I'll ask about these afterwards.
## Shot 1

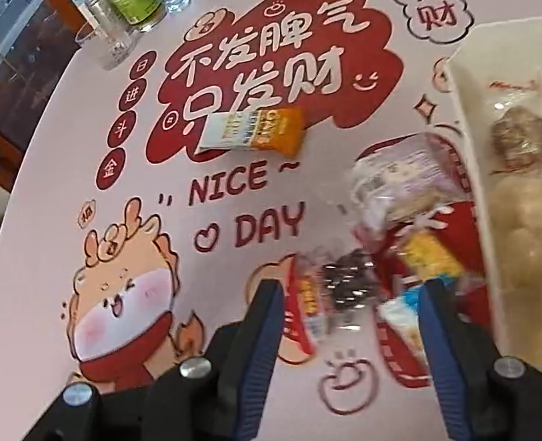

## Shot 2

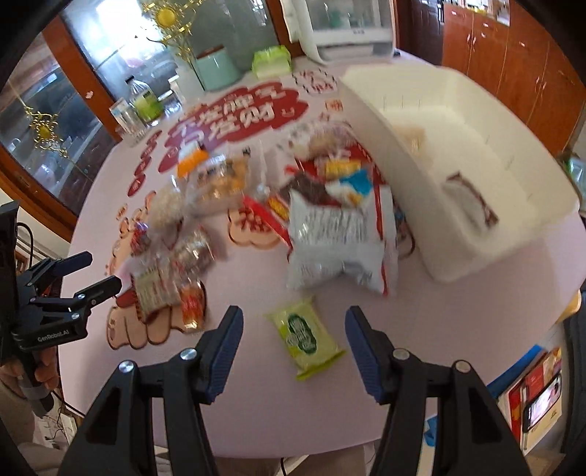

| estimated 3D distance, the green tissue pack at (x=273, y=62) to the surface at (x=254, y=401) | 682 mm |
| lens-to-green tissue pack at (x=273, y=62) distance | 424 mm |
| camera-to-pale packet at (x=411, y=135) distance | 231 mm |
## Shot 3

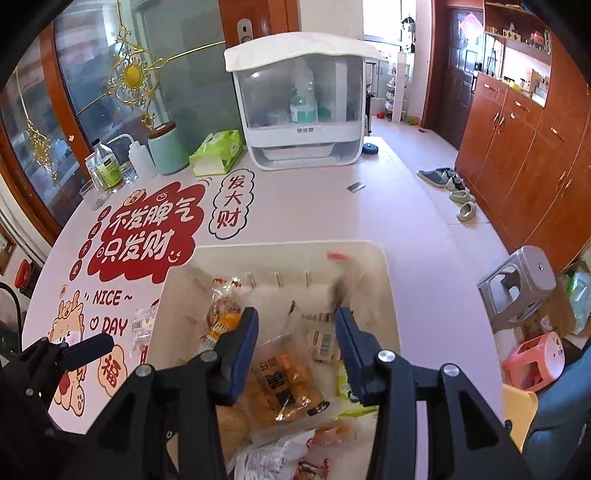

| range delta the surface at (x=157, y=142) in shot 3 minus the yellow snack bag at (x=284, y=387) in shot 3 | 269 mm |
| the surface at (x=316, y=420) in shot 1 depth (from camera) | 274 mm |
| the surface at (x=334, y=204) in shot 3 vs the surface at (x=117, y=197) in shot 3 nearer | the surface at (x=334, y=204) in shot 3 |
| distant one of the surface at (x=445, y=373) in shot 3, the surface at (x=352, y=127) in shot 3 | the surface at (x=352, y=127) in shot 3 |
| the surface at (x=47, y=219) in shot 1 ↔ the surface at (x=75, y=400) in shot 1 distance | 559 mm |
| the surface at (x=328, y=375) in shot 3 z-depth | 212 mm |
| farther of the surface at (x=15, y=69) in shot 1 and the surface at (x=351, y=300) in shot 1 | the surface at (x=15, y=69) in shot 1 |
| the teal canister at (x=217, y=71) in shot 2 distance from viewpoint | 448 mm |
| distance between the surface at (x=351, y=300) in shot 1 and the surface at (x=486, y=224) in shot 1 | 120 mm |
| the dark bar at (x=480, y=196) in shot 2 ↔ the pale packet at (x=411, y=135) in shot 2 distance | 117 mm |
